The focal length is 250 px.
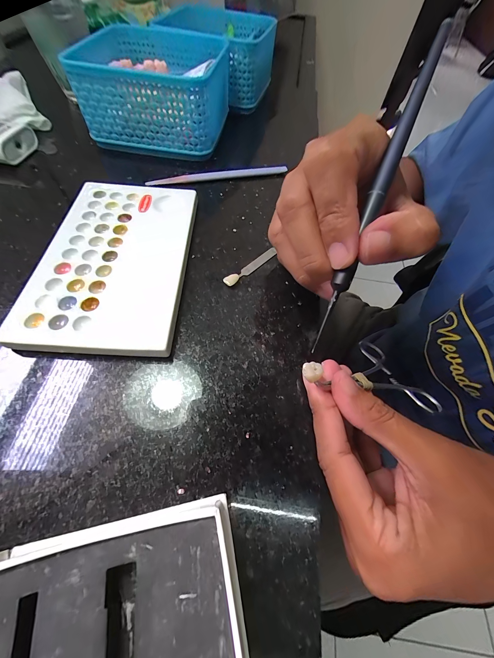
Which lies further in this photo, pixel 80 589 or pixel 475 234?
pixel 475 234

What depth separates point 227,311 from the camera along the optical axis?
0.169 m

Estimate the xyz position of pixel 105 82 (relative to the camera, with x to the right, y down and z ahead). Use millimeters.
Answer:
(-122, -212, 214)

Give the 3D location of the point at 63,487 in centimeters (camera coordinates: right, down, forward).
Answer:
(-8.5, 7.4, 11.5)

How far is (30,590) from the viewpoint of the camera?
0.082 m

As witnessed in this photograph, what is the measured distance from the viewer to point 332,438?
120 millimetres

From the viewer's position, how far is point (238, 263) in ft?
0.631

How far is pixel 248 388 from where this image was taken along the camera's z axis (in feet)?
0.473

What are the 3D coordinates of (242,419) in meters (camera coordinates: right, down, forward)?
(-0.002, 0.050, 0.135)

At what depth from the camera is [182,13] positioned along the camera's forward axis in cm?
32.3

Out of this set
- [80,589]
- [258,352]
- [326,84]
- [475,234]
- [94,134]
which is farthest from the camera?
[326,84]

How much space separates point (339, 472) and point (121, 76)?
32.9 centimetres

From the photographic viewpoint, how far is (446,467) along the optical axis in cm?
10.8

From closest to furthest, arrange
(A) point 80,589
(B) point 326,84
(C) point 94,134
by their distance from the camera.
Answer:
(A) point 80,589, (C) point 94,134, (B) point 326,84

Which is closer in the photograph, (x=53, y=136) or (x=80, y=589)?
(x=80, y=589)

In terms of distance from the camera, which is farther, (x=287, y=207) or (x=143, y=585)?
(x=287, y=207)

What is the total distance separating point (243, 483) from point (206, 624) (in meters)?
0.046

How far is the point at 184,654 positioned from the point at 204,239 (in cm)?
21.6

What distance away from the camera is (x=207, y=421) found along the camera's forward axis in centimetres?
13.4

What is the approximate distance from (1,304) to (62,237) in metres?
0.058

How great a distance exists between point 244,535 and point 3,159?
14.02 inches

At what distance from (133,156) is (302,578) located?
1.178 feet

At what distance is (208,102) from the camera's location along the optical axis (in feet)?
0.736
